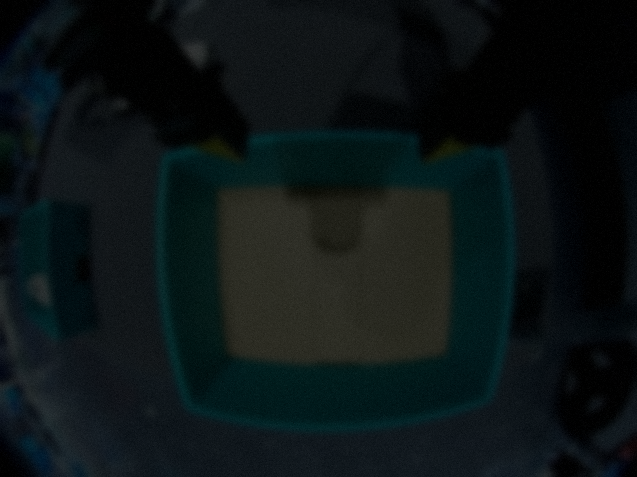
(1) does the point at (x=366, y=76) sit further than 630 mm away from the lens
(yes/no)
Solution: no
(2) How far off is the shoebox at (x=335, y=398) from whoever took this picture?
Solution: The depth is 241 mm.
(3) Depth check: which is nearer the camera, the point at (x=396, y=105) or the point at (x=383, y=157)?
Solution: Closer: the point at (x=383, y=157)
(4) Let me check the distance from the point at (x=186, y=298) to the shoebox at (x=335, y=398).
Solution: I get 216 mm.
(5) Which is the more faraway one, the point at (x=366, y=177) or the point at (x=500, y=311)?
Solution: Farther: the point at (x=366, y=177)
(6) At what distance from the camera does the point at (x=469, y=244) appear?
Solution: That's 272 mm.
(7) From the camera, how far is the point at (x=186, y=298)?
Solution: Its depth is about 245 mm.
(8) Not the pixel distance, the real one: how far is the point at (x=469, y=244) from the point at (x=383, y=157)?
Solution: Looks like 168 mm.
